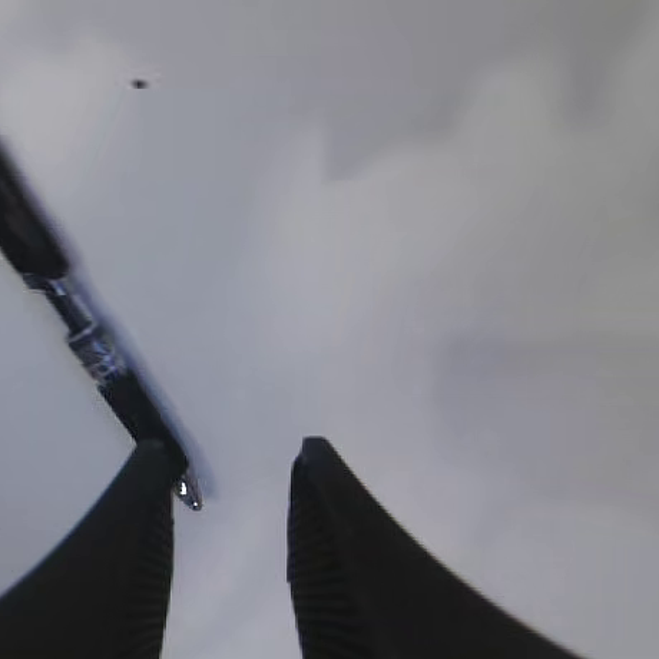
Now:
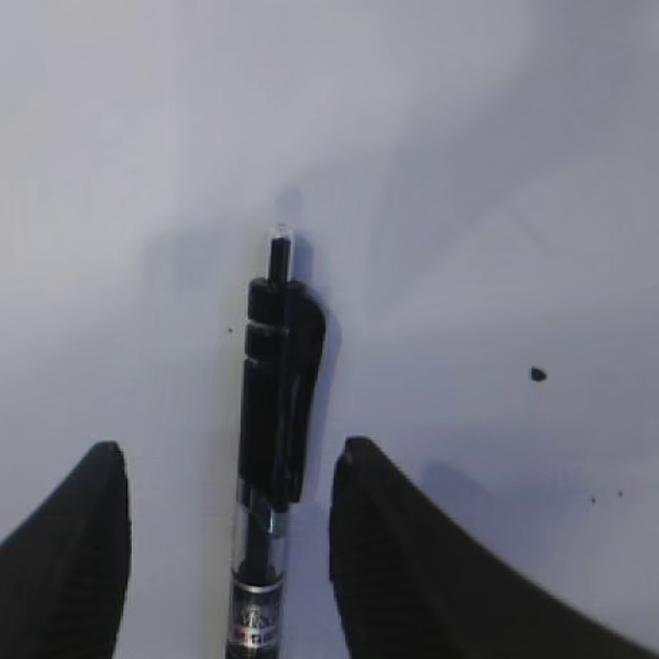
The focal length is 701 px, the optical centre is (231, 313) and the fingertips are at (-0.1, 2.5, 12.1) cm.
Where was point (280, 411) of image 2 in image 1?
[4, 213]
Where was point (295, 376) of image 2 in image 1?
out of view
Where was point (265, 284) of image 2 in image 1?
out of view
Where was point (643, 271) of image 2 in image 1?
out of view
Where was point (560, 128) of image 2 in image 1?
out of view
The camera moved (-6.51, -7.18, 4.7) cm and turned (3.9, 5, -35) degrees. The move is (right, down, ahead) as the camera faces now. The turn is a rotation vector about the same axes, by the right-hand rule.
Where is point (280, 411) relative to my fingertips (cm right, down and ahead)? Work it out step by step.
Match in image 1: (4, 213)
Lens distortion: small
With the camera's turn undone = (4, 213) rotated by (-3.9, -5, 35) degrees = (29, 125)
Shift in y = 125 - 411 = -286 px
Pixels from centre = 125 - 313 = -188 px
Depth = (focal length * move down - pixels from centre * move ahead) / shift = (701 * (-7.18) - (-188) * 4.7) / (-286) = (-5033.18 - (-883.6)) / (-286) = -4149.58 / (-286) = 14.5 cm
Right of the camera = (x - centre x) * depth / focal length = (280 - 231) * 14.5 / 701 = 1.0 cm
Down from the camera = (y - centre y) * depth / focal length = (411 - 313) * 14.5 / 701 = 2.0 cm
From the fingertips = (right, down, depth) - fingertips = (1.0, 2.0, 14.5) - (-0.1, 2.5, 12.1) = (1.1, -0.5, 2.4) cm
Would closing now pinch that exact spot? no
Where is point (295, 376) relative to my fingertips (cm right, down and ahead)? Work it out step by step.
Match in image 1: out of view, so can't triangulate
Depth: about 14.4 cm
Right of the camera = (x - centre x) * depth / focal length = (295 - 231) * 14.4 / 701 = 1.3 cm
Down from the camera = (y - centre y) * depth / focal length = (376 - 313) * 14.4 / 701 = 1.3 cm
From the fingertips = (right, down, depth) - fingertips = (1.3, 1.3, 14.4) - (-0.1, 2.5, 12.1) = (1.4, -1.2, 2.3) cm
Would closing now pinch that exact spot? no
